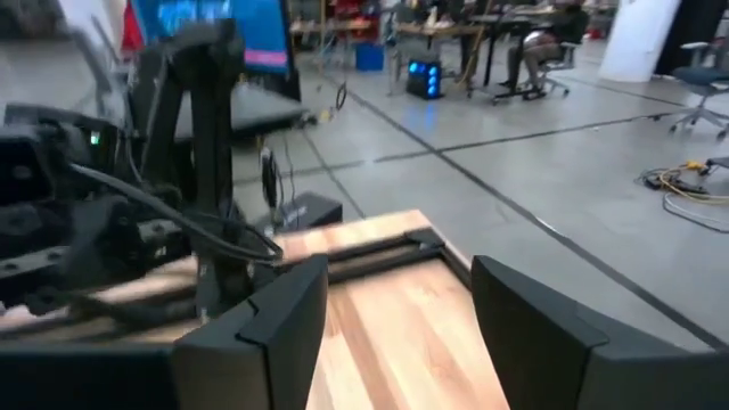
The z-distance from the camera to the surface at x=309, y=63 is 642 centimeters.
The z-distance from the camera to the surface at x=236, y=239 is 51 centimeters.
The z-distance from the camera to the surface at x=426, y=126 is 414 centimeters.
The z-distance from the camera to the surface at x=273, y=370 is 6 centimeters.
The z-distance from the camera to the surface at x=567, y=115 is 448 centimeters.
